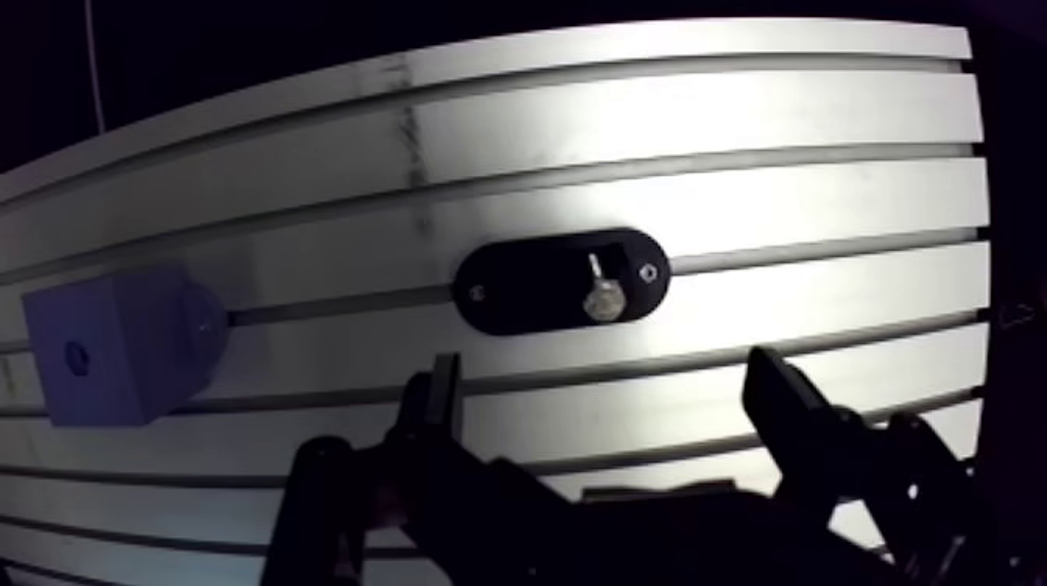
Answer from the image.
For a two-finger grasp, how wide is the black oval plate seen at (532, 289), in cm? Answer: About 4.4cm
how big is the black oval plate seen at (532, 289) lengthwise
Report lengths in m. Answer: About 0.106m
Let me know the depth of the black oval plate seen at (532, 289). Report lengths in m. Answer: About 0.275m
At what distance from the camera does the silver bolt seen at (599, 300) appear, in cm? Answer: About 24.0cm
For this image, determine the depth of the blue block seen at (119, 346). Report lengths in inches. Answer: About 9.6in
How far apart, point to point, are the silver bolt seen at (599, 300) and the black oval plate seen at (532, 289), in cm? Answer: About 4.4cm
